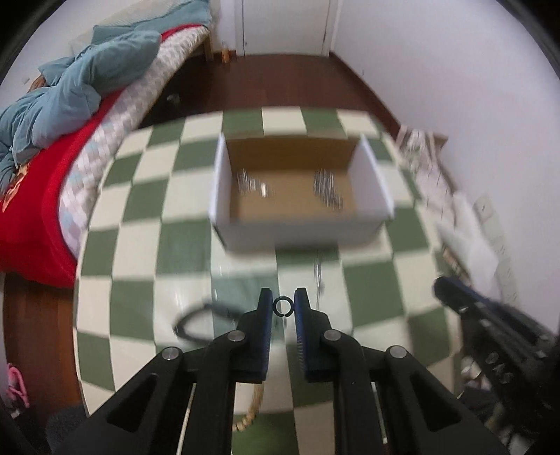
Prompt: Is the black wristband at <196, 324> less than 40 cm out from the lens?
Response: yes

Prompt: Looking at this photo, is pixel <173, 184> or the open white cardboard box at <298, 224> farther from where the picture was taken?
Response: pixel <173, 184>

Prompt: distance from the open white cardboard box at <298, 224> to the checked table at <140, 224> in cm?
Response: 22.0 cm

Prompt: From the camera, how far is the checked table at <140, 224> in cm?
Response: 25.4 cm

